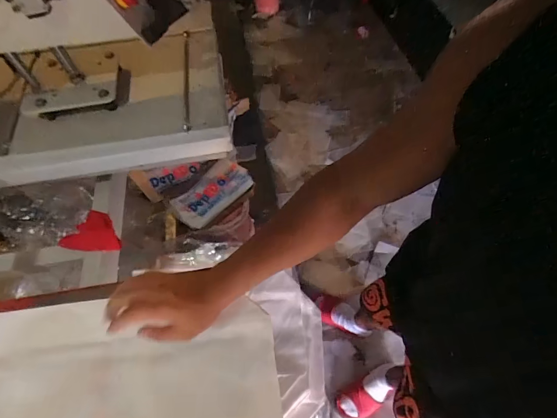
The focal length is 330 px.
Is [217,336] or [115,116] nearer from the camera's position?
[217,336]

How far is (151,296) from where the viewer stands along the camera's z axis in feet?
1.433

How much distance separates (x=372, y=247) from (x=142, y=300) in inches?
49.92

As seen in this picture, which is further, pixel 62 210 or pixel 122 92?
pixel 62 210

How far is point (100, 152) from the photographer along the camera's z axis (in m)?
0.661

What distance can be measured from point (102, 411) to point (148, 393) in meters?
0.064

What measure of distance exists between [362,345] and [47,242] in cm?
116.4

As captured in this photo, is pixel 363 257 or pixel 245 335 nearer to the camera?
pixel 245 335

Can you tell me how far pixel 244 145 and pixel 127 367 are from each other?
1.498 meters

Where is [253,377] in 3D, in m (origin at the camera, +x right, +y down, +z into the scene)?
(-0.037, 0.249, 0.495)

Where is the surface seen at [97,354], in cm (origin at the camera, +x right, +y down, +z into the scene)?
(-27.3, 21.9, 50.4)

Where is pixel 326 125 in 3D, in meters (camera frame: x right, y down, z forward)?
(0.298, -0.521, 2.082)

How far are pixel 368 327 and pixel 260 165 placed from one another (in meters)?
0.987

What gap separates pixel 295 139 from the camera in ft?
6.499

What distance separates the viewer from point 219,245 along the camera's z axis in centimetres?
97.3

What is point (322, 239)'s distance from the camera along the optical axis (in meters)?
0.463

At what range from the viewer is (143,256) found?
3.548 ft

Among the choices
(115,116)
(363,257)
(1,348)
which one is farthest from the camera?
(363,257)

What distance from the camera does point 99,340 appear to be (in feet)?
1.682

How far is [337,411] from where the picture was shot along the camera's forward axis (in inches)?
47.68

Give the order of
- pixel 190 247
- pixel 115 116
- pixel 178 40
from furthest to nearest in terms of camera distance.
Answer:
pixel 190 247 → pixel 178 40 → pixel 115 116

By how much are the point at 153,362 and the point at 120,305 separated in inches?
4.88

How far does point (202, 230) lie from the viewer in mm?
1052
